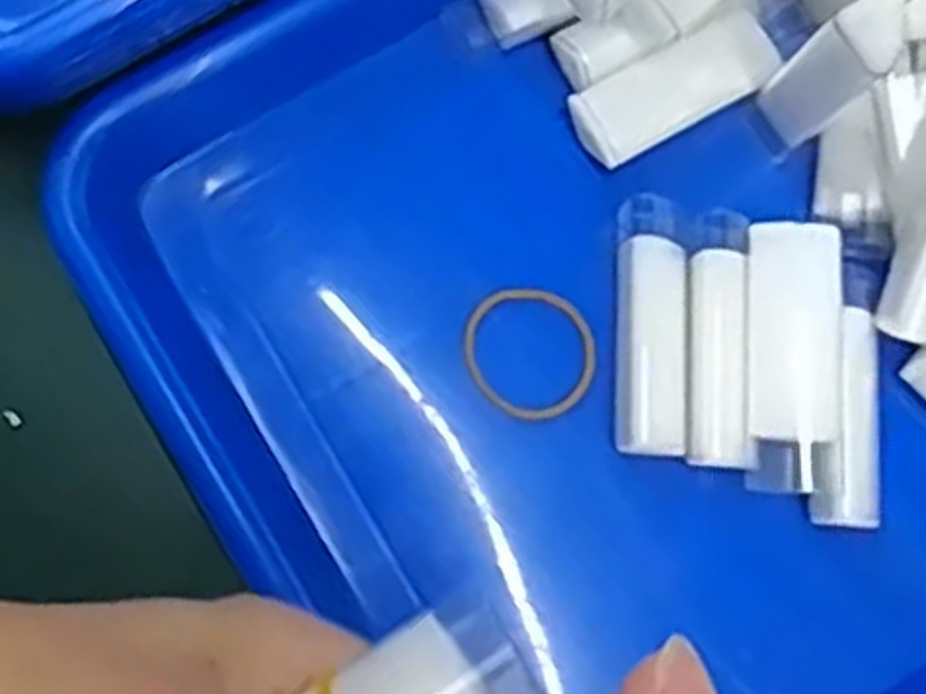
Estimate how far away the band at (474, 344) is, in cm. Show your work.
Edges: (461, 355), (597, 355)
Real size ≈ 3.6 cm
Apparent size = 597 - 461 = 136 px
Focal length ≈ 1200 px
Depth = focal length * real size / apparent size = 1200 * 3.6 / 136 = 31.8 cm
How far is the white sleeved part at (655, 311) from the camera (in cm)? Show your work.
Edges: (650, 194), (650, 456)
Real size ≈ 6.9 cm
Apparent size = 456 - 194 = 262 px
Depth = focal length * real size / apparent size = 1200 * 6.9 / 262 = 31.6 cm
